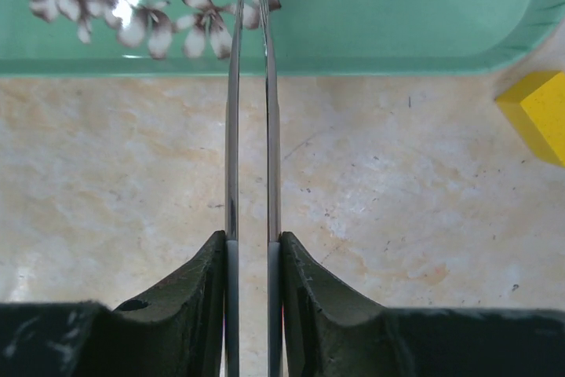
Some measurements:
Query: Relative to the hand, does the green tray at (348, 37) fall on the left or right?
Result: right
Query: The green tray — how far ahead of the fingertips along the approach axis, in mm?
Result: 117
Query: How far must I translate sideways so my jaws align with the yellow block, in mm? Count right as positive.
Result: 156
